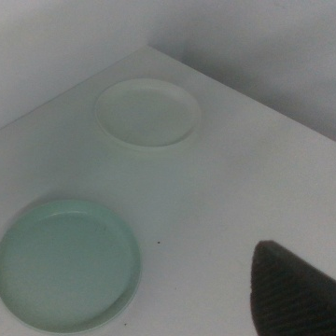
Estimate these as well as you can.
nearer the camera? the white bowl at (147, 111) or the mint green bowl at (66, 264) The mint green bowl
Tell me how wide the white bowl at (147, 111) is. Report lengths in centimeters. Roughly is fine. 19 centimeters
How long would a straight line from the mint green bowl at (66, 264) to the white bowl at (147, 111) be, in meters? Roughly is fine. 0.33 meters
